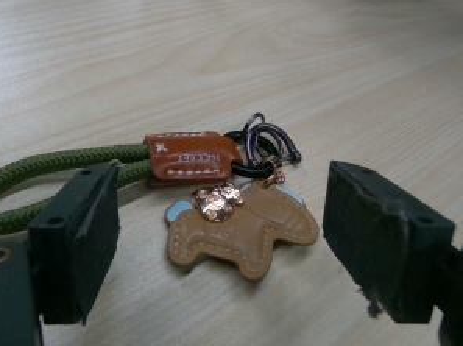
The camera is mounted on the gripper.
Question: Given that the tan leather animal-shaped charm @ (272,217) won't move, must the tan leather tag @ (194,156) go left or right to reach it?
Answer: right

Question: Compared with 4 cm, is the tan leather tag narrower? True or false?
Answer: true

